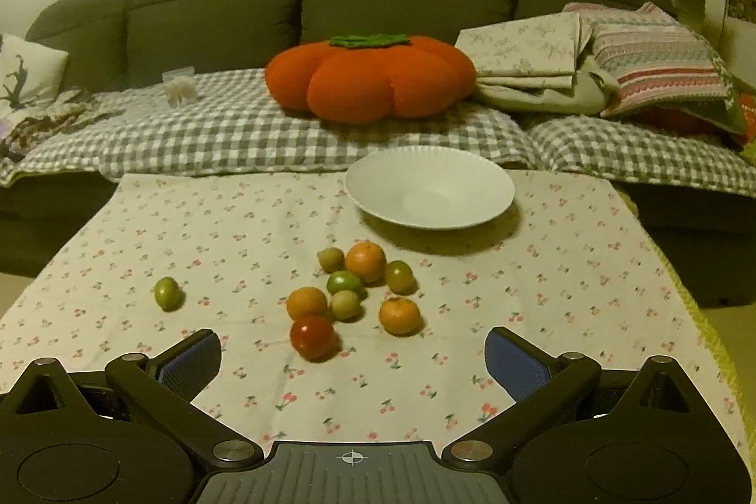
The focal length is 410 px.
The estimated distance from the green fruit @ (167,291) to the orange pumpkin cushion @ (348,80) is 390 mm.
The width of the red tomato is 37 mm.
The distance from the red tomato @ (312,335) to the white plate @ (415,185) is 301 mm.
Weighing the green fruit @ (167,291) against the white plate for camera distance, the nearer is the green fruit.
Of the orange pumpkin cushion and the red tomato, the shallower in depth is the red tomato.
